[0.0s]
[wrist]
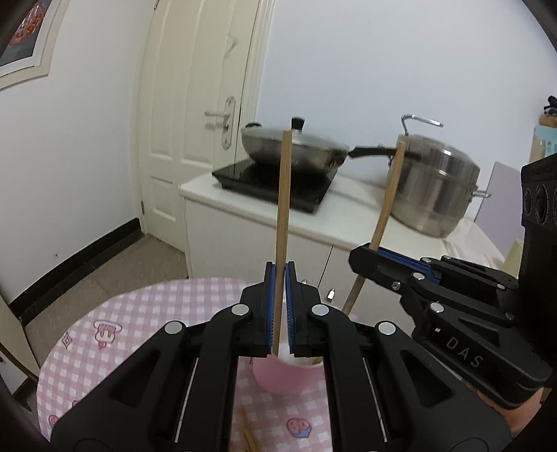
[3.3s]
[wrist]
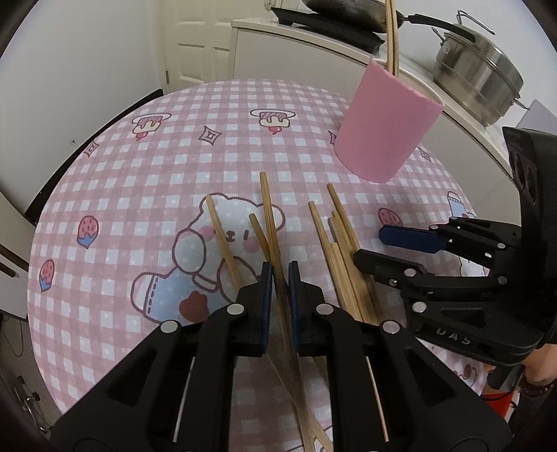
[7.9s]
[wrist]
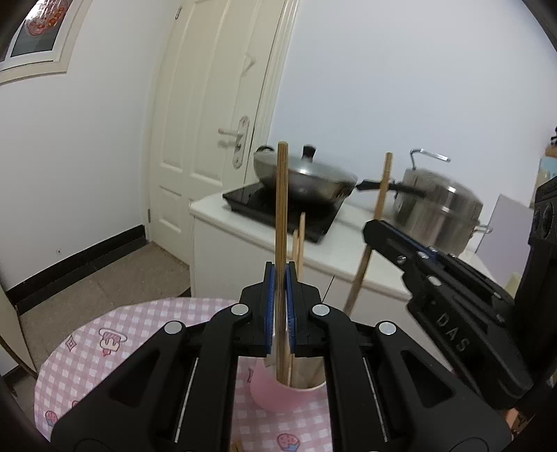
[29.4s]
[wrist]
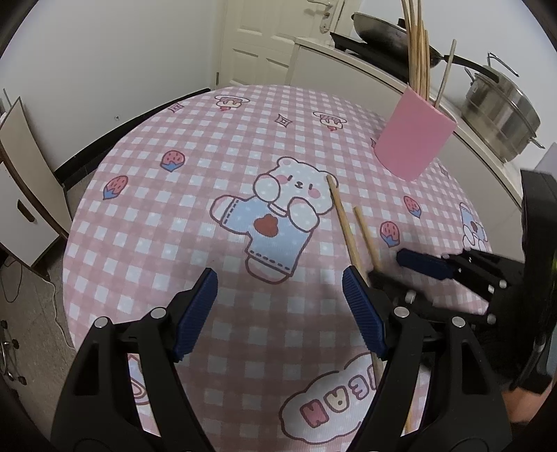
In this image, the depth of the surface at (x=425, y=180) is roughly 26.6 centimetres.
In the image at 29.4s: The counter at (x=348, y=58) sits 41.3 centimetres from the camera.
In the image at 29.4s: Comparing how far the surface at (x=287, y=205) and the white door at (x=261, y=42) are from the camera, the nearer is the surface at (x=287, y=205).
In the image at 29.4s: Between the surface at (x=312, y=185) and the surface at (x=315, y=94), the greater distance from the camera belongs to the surface at (x=315, y=94).
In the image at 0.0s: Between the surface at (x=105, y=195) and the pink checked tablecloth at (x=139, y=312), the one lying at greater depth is the surface at (x=105, y=195).
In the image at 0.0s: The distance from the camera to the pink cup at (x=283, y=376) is 15.4 centimetres.
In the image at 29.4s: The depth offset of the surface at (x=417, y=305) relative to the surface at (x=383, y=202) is -10.9 centimetres.
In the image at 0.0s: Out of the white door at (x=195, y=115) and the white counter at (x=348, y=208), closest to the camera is the white counter.
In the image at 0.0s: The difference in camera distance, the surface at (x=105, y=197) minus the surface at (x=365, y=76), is 48.2 centimetres.
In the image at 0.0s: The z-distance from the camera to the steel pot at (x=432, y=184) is 41.8 centimetres.
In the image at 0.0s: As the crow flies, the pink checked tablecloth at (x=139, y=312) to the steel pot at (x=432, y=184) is 63.6 centimetres.
